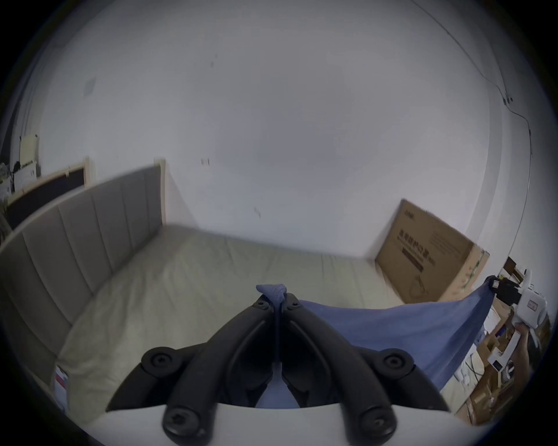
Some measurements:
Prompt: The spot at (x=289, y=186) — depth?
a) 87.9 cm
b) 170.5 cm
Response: a) 87.9 cm

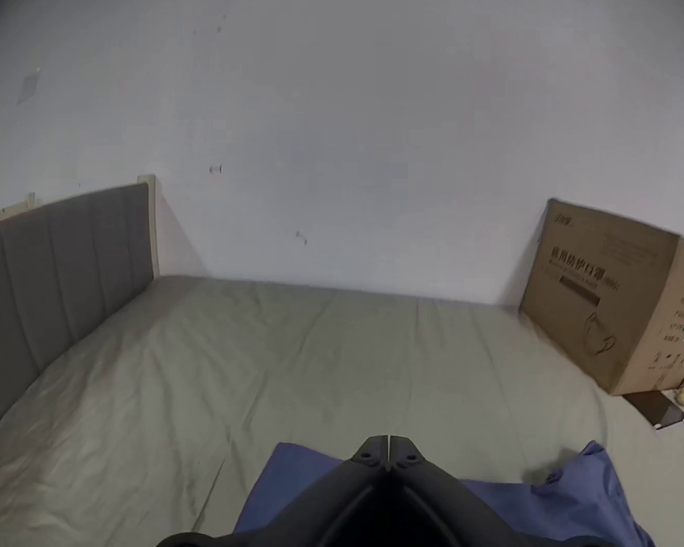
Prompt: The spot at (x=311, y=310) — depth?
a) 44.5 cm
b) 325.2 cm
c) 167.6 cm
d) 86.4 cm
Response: d) 86.4 cm

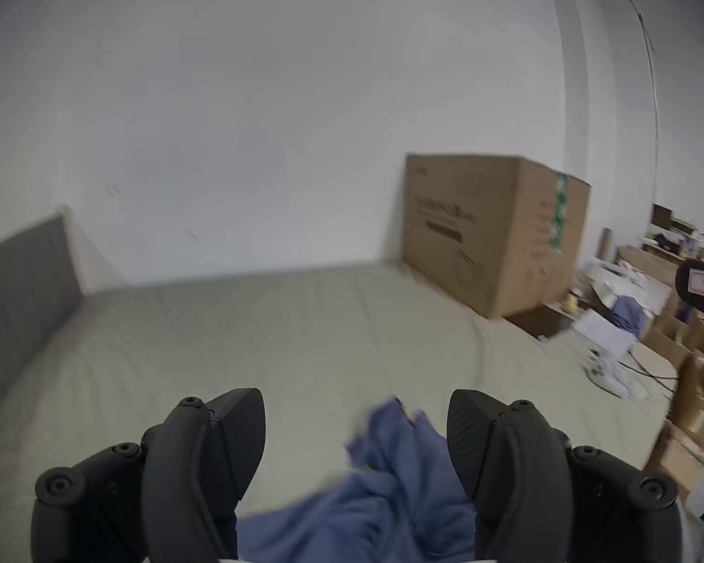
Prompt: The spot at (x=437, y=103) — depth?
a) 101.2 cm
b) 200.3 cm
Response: a) 101.2 cm

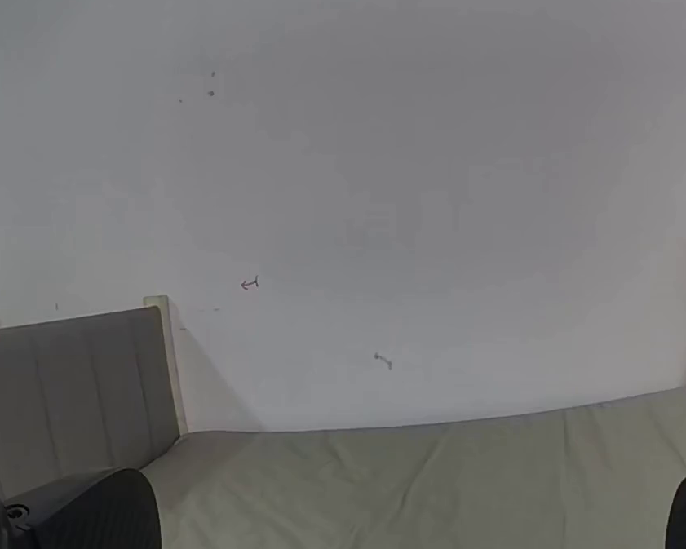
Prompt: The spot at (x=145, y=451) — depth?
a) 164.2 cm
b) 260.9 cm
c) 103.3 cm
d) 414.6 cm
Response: c) 103.3 cm

